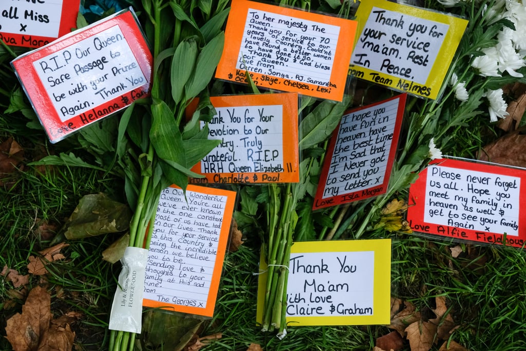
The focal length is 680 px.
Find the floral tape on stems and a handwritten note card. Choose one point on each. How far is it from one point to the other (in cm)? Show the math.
Floral tape on stems: pixel (129, 291), depth ~ 103.3 cm
Handwritten note card: pixel (86, 74), depth ~ 104.7 cm
Difference across the image ~ 33.9 cm
Depth difference = 104.7 - 103.3 = 1.4 cm
Distance = sqrt(difference across the image**2 + depth difference**2) = sqrt(33.9**2 + 1.4**2) = 33.9 cm
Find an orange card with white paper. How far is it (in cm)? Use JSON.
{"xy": [188, 249], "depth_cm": 109.0}
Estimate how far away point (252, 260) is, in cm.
112.2
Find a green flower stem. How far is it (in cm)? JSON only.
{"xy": [278, 255], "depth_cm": 107.1}
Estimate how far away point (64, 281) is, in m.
1.081
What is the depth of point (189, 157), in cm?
101.6
